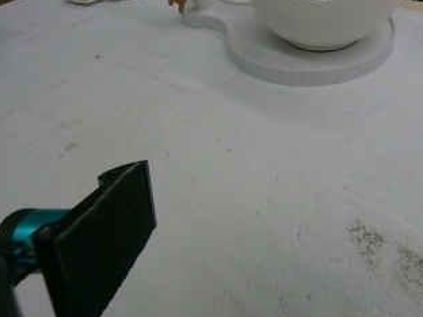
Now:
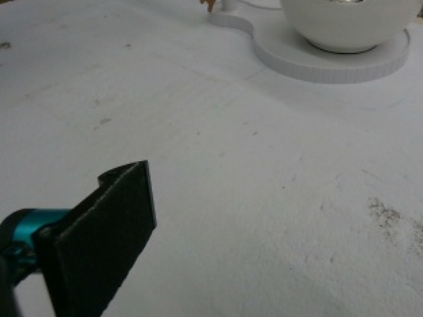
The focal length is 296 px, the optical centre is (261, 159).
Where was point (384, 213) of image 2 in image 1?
[366, 237]
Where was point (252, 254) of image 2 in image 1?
[223, 295]
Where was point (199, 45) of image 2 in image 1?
[172, 51]
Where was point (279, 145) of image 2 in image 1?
[254, 163]
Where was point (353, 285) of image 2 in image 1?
out of view
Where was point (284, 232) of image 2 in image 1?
[257, 266]
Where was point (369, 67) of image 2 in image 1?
[350, 65]
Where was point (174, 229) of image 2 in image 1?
[140, 270]
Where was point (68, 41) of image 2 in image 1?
[35, 56]
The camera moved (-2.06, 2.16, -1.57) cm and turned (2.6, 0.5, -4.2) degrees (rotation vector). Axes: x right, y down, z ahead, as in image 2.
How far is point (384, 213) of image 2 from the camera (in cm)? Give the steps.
Match in image 1: (366, 237)
Lens distortion: small
Corrected for the turn = (366, 237) rotated by (-2.6, -0.5, 4.2) degrees = (358, 259)
Shift in y = 259 − 213 = 46 px
Pixels from centre = 259 − 159 = 100 px
Depth = (focal length × move down − pixels from centre × move ahead) ÷ shift = (296 × 2.16 − 100 × (-1.57)) ÷ 46 = (639.36 − (-157)) ÷ 46 = 796.36 ÷ 46 = 17.3 cm
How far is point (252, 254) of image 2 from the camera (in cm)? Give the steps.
Match in image 1: (223, 295)
Lens distortion: small
Corrected for the turn = (223, 295) rotated by (-2.6, -0.5, 4.2) degrees = (209, 308)
Shift in y = 308 − 254 = 54 px
Pixels from centre = 308 − 159 = 149 px
Depth = (focal length × move down − pixels from centre × move ahead) ÷ shift = (296 × 2.16 − 149 × (-1.57)) ÷ 54 = (639.36 − (-233.93)) ÷ 54 = 873.29 ÷ 54 = 16.2 cm
